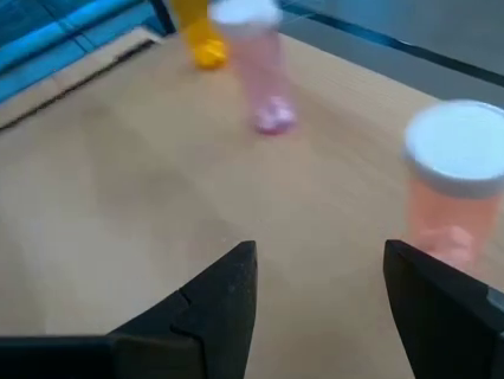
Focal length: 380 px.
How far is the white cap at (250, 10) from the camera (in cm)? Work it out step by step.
Real span ≈ 2.6 cm
Edges: (215, 23), (276, 2)
Apparent span = √((276 − 215)² + (23 − 2)²) = 65 px
Depth = focal length × real span ÷ apparent span = 380 × 2.6 ÷ 65 = 15.2 cm
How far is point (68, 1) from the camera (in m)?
2.799
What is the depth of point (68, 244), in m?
0.170
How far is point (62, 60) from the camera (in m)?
2.435
